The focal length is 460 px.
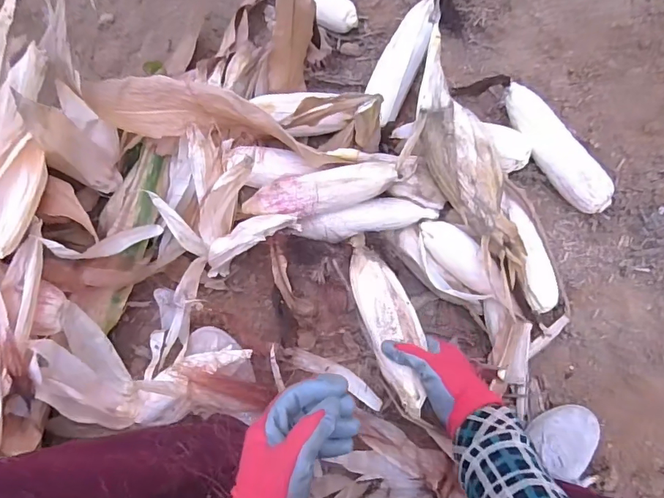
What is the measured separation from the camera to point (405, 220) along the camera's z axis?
631 mm

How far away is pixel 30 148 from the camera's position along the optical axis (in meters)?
0.568

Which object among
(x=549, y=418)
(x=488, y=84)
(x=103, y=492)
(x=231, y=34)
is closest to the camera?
(x=103, y=492)

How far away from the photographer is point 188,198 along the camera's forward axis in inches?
27.56

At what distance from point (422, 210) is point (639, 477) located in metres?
0.467

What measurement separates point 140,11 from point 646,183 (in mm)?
889

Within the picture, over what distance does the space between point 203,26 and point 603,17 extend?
0.636 metres

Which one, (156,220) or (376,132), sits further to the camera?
(156,220)

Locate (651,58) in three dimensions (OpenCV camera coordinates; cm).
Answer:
(41.4, -24.4, 62.0)

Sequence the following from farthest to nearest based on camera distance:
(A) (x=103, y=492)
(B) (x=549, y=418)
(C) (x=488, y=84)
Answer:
(C) (x=488, y=84)
(B) (x=549, y=418)
(A) (x=103, y=492)

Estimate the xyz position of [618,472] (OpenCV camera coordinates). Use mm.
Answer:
(392, 307, 605)

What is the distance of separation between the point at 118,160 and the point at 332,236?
14.20 inches

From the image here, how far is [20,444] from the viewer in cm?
50.6

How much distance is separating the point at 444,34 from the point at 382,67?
11.1 cm

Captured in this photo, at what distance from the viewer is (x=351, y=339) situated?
639mm

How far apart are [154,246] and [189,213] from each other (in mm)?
84

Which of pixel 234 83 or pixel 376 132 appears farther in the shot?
pixel 234 83

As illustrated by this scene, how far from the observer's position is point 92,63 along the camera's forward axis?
0.865 meters

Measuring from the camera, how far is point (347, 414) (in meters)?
0.392

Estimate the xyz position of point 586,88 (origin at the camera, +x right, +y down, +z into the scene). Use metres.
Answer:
(0.350, -0.218, 0.653)

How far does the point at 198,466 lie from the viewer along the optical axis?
47.3 cm

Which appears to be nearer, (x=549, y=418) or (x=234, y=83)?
(x=549, y=418)

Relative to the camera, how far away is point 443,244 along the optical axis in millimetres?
627
